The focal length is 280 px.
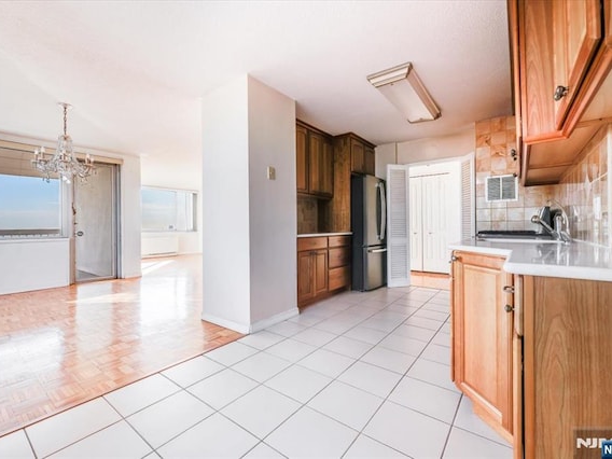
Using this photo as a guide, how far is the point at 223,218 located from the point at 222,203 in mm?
152

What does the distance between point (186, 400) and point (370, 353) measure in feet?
4.36

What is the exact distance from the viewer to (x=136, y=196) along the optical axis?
5534mm

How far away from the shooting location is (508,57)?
7.84 ft

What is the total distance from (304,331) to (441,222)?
429cm

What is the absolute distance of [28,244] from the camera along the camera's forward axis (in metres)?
4.24

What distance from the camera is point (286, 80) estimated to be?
8.83 ft

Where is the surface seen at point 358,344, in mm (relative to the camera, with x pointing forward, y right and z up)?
(2379, 434, -967)

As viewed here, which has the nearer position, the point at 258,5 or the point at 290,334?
the point at 258,5

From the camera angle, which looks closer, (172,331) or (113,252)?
(172,331)

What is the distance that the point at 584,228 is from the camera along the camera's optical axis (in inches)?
69.5

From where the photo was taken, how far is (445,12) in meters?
1.85

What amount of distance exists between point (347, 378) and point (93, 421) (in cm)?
143

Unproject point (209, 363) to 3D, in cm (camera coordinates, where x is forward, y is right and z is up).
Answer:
(203, -71, -98)

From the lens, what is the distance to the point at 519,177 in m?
2.77

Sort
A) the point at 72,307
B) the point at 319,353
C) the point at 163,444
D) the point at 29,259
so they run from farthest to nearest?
1. the point at 29,259
2. the point at 72,307
3. the point at 319,353
4. the point at 163,444

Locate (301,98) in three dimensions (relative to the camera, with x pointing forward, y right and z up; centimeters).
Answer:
(311, -6, 145)

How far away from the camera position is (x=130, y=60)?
230 centimetres

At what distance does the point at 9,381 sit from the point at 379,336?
2716mm

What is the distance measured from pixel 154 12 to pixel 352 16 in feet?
4.20

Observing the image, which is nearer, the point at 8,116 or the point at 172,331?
the point at 172,331

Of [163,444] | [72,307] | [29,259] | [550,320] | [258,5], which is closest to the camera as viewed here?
[550,320]

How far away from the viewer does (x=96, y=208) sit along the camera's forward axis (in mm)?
5184
